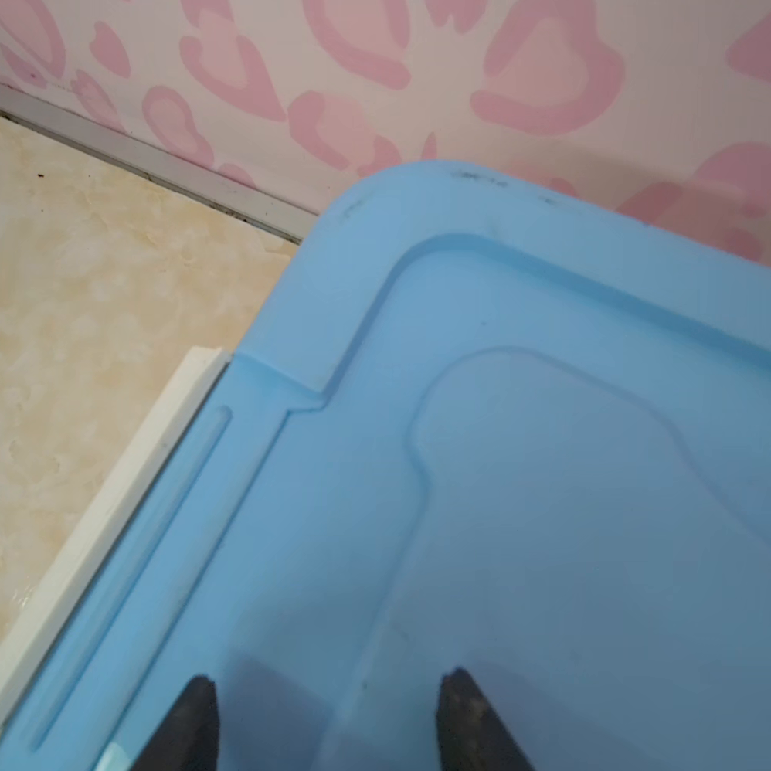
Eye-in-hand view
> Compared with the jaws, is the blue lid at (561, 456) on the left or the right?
It's right for the blue lid at (561, 456).
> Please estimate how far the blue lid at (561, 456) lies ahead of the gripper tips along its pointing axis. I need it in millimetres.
Around 32 mm forward.
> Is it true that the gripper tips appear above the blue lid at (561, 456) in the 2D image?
No.
